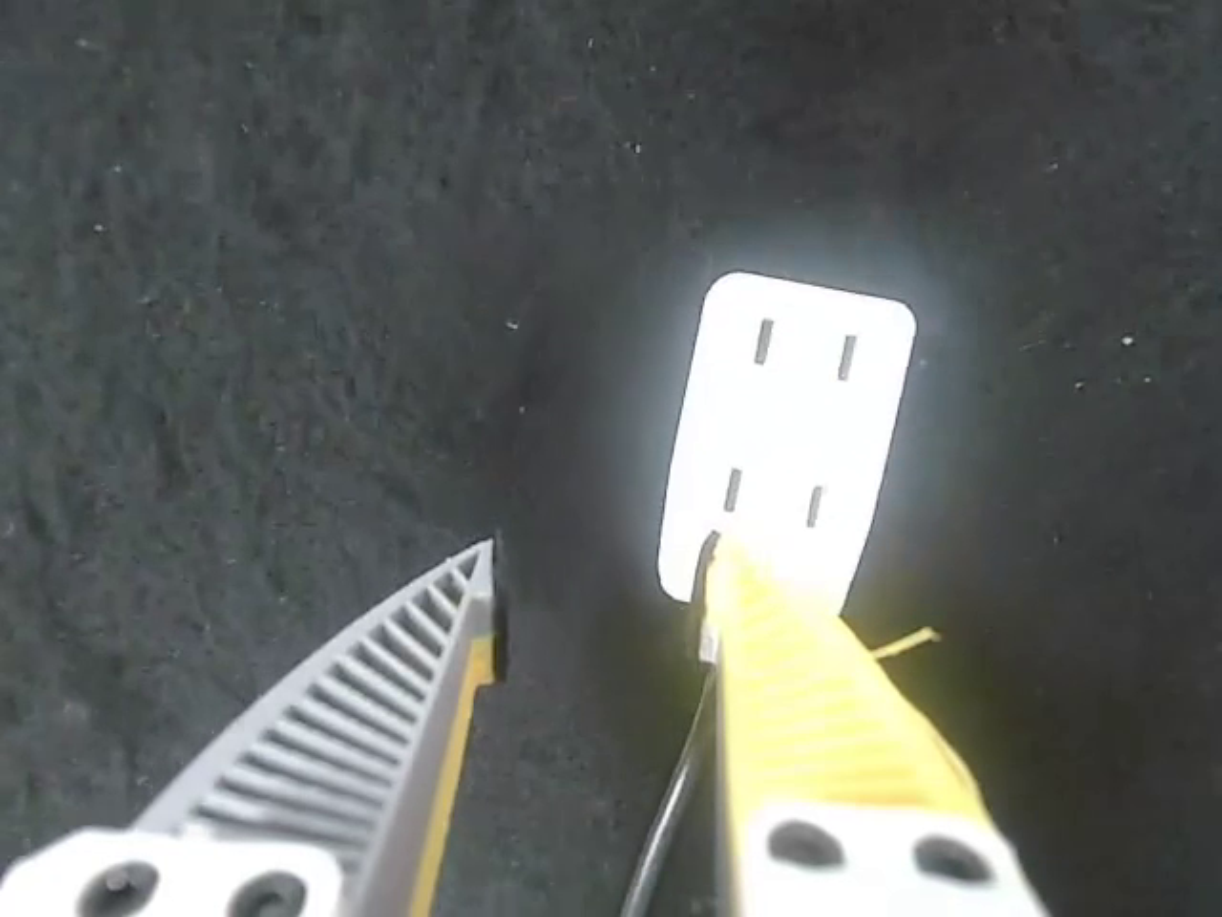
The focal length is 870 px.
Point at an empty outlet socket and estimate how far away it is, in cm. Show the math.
Location: (787, 449)
Edge pixels: (677, 427), (884, 471)
Apparent size = sqrt((884 - 677)^2 + (471 - 427)^2) = 212 px
Actual size: about 3.4 cm
Distance from the camera = focal length * actual size / apparent size = 870 * 3.4 / 212 = 14.0 cm
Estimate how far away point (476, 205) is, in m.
0.14
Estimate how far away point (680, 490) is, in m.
0.14
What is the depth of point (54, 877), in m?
0.07
